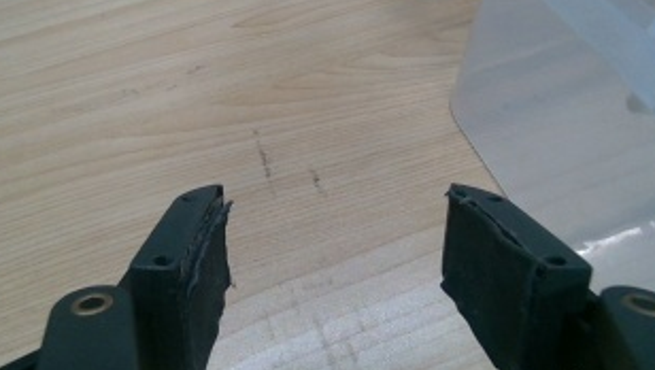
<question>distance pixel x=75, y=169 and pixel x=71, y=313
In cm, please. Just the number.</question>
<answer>18.7</answer>
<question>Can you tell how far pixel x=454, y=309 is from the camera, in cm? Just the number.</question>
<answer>18.9</answer>
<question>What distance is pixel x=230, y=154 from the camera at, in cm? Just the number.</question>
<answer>22.8</answer>
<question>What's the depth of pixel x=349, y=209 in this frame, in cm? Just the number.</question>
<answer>21.2</answer>
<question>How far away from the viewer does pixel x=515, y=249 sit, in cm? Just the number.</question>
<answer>8.0</answer>
